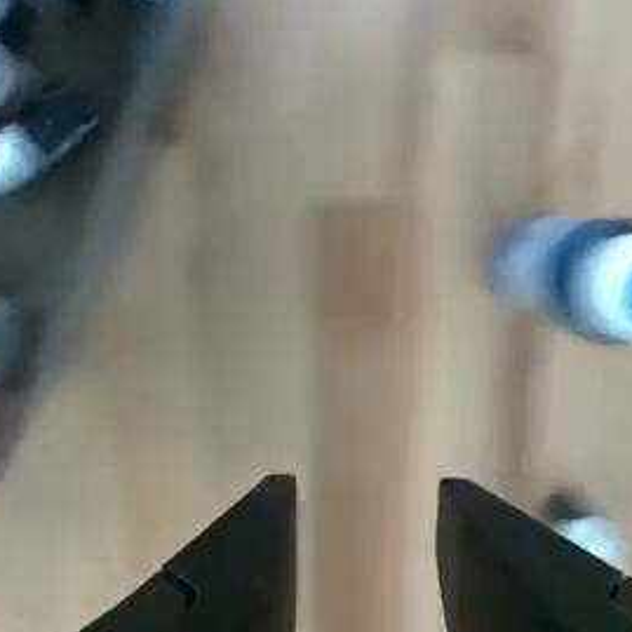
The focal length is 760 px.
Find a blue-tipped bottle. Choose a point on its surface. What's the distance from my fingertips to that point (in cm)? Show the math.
Where the fingertips would meet: at (382, 519), depth ≈ 11.0 cm
Blue-tipped bottle: at (616, 276), depth ≈ 18.7 cm
Forward = object depth - fingertip depth = 18.7 - 11.0 = 7.7 cm
Right of the fingertips ≈ 6.5 cm
Down from the fingertips ≈ -4.6 cm
Total distance = √(forward² + right² + down²) = √(7.7² + 6.5² + (-4.6)²) = 11.1 cm
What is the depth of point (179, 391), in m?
0.284
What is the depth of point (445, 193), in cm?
27.1
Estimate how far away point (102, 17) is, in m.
0.250
